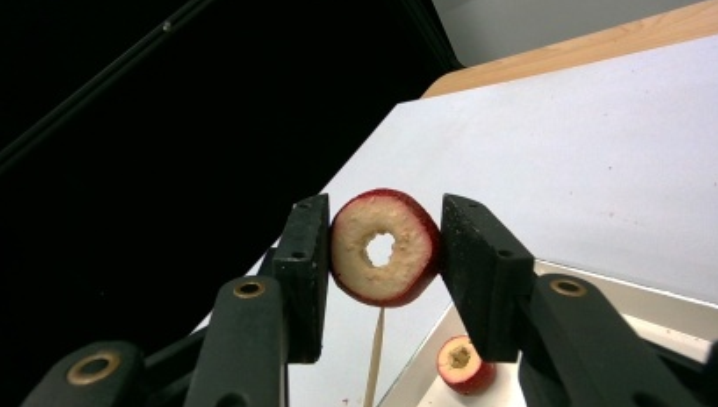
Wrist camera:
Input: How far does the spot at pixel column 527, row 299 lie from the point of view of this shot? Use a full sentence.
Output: The spot at pixel column 527, row 299 sits 0.071 meters from the camera.
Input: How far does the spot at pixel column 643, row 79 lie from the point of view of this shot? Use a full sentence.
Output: The spot at pixel column 643, row 79 sits 0.289 meters from the camera.
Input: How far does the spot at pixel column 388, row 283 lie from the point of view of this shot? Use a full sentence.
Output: The spot at pixel column 388, row 283 sits 0.082 meters from the camera.
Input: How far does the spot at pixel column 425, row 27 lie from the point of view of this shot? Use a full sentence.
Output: The spot at pixel column 425, row 27 sits 1.402 meters from the camera.
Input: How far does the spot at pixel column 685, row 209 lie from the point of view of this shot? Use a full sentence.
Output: The spot at pixel column 685, row 209 sits 0.201 meters from the camera.
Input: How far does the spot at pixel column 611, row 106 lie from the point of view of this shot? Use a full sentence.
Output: The spot at pixel column 611, row 106 sits 0.291 meters from the camera.
